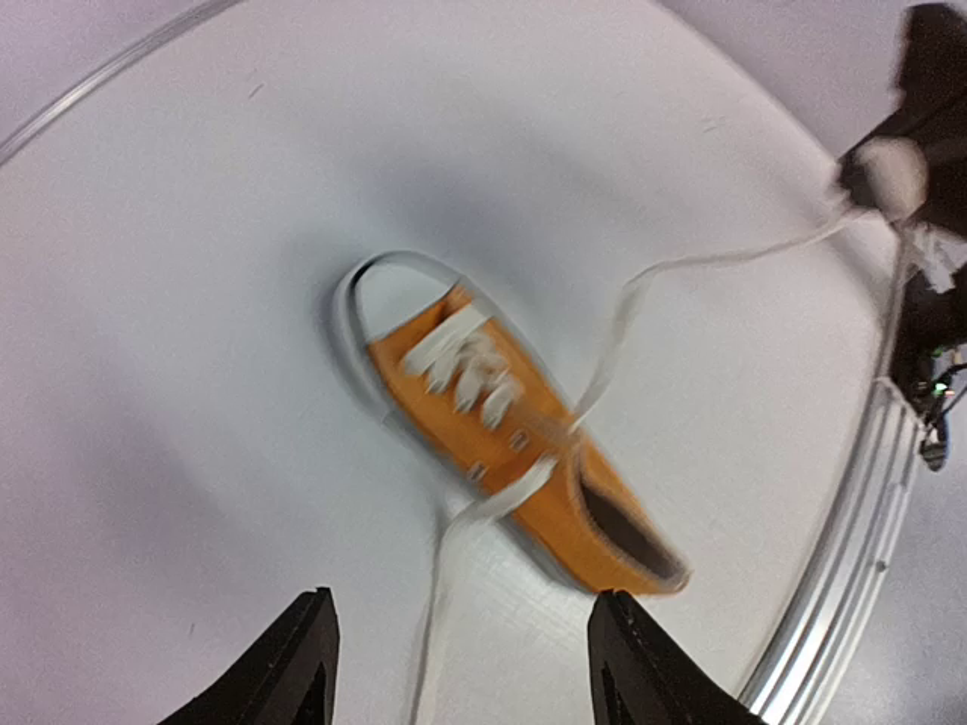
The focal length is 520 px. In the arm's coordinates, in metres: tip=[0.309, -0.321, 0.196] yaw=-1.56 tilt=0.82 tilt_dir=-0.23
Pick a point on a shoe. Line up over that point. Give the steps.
Shoe: at (438, 361)
Spot straight below the gripper: (387, 559)
Error right in the image ≈ 0.018 m
Error up in the image ≈ 0.101 m
Image right, in the arm's axes = (cos(yaw), sin(yaw)) = (cos(-1.56), sin(-1.56)) = (0.011, -1.000)
Image up, in the arm's axes = (-sin(yaw), cos(yaw)) = (1.000, 0.011)
Move = error right · image right + error up · image up = 0.018 · (0.011, -1.000) + 0.101 · (1.000, 0.011) = (0.101, -0.017) m
Goal = tip + move = (0.309, -0.321) + (0.101, -0.017) = (0.410, -0.338) m
Distance to move = √(0.101² + (-0.017)²) = 0.102 m
Lined up before the move (within 0.02 m)? 0.102 ≥ 0.02, so no
